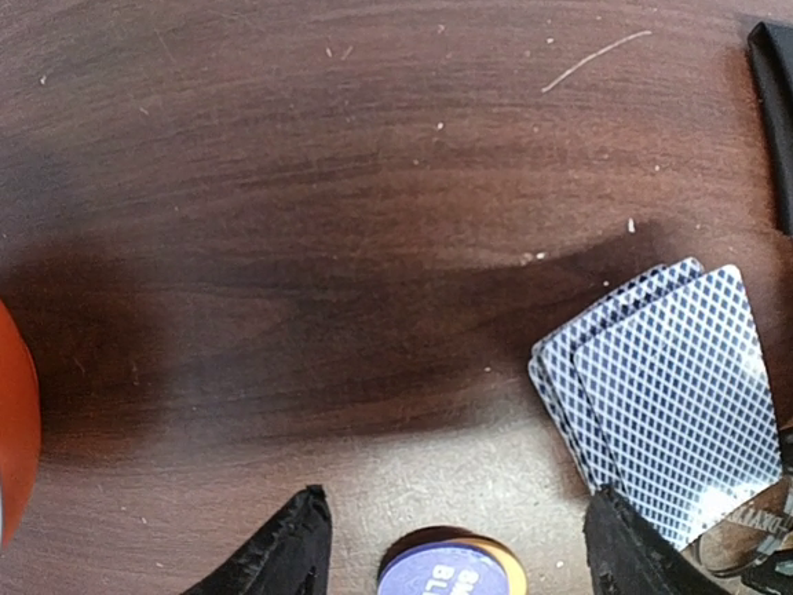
From the wrist cam's point of view, where is the purple button disc relative to the gripper's aim, horizontally and vertically? Translate 6 millimetres to the left and 58 millimetres down.
Given the gripper's current pointing direction, how far ahead of the fingertips is the purple button disc? Close to 18 millimetres.
